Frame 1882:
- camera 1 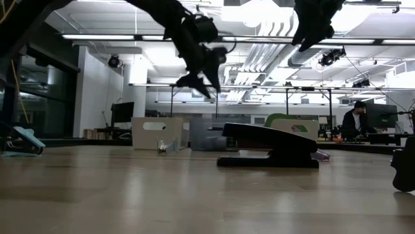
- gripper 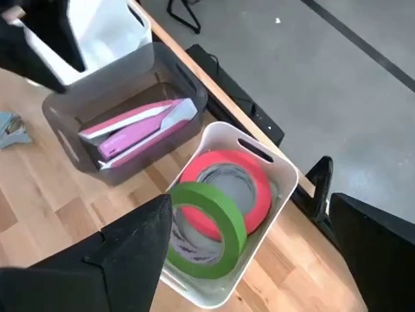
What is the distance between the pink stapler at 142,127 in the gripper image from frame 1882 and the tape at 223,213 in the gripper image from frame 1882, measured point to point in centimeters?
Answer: 19.8 cm
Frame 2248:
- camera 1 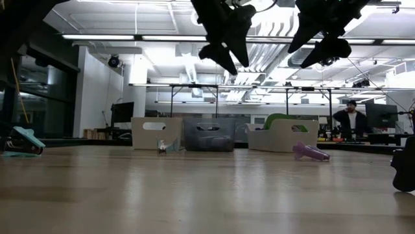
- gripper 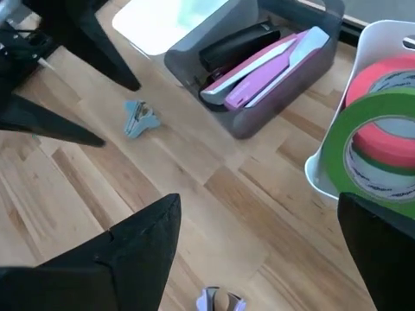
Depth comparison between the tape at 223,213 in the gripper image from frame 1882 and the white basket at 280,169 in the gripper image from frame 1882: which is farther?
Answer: The white basket
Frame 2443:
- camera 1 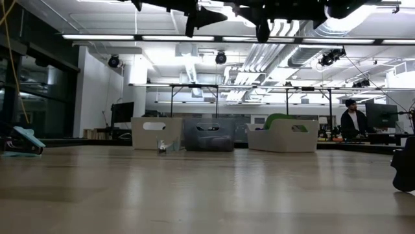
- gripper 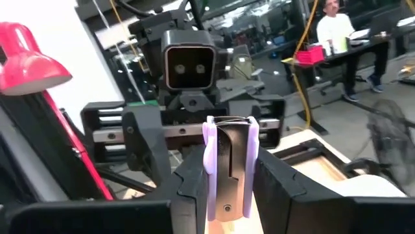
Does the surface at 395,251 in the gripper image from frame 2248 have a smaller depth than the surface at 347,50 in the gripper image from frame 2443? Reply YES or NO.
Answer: YES
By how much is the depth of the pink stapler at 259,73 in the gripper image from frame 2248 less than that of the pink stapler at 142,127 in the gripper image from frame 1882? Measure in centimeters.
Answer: 6.9 cm
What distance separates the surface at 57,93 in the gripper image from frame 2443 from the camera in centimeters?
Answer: 302.5 cm
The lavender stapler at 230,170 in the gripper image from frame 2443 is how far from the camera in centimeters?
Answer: 9.2 cm
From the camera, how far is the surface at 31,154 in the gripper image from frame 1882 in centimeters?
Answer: 45.5 cm
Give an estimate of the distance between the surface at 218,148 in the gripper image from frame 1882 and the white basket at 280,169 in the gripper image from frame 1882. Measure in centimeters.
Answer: 9.2 cm
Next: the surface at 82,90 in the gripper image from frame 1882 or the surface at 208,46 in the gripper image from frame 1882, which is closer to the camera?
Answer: The surface at 82,90 in the gripper image from frame 1882
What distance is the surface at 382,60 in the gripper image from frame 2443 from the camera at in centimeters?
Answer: 259.5 cm
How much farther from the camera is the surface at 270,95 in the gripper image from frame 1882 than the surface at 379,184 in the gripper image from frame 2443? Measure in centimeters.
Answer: 111.0 cm
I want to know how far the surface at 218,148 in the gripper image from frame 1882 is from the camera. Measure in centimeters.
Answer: 39.9 cm
